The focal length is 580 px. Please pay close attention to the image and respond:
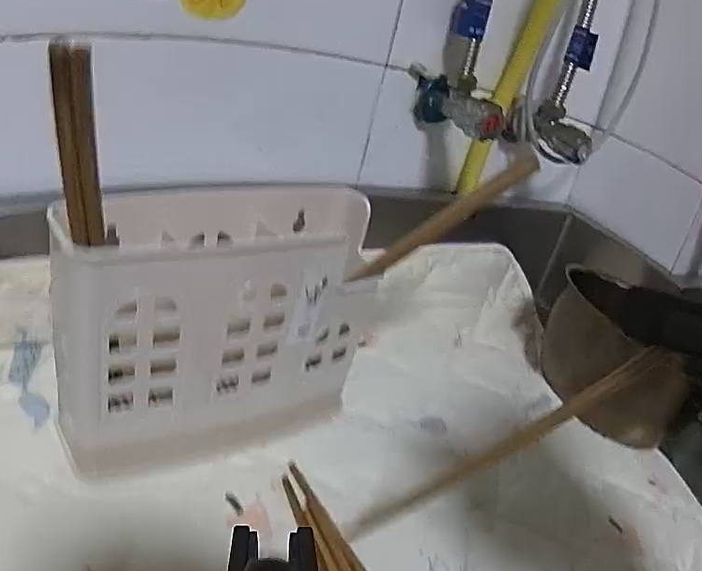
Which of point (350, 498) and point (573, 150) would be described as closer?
point (350, 498)

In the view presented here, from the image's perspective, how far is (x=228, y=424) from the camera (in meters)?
0.328

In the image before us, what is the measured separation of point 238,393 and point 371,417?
12.1 cm

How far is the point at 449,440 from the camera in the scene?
15.95 inches

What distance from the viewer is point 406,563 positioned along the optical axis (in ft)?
0.971

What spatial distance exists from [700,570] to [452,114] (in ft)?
1.346

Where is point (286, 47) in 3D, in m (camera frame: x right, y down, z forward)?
(-0.042, -0.178, 0.403)

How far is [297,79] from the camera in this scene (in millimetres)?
422

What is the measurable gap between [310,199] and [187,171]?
105 millimetres

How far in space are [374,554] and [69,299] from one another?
0.211 m

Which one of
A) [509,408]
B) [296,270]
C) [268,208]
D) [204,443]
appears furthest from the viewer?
[509,408]

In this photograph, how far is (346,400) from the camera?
1.366 ft

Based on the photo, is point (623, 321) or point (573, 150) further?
point (573, 150)

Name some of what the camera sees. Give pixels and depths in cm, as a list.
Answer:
- wooden chopstick (333, 543): 28.8 cm
- cream utensil caddy (213, 347): 29.3 cm

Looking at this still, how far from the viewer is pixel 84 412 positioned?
0.889 ft

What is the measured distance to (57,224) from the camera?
0.244 metres

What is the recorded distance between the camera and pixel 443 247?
1.830 ft

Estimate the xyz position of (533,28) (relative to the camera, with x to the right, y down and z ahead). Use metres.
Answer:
(0.170, -0.240, 0.477)
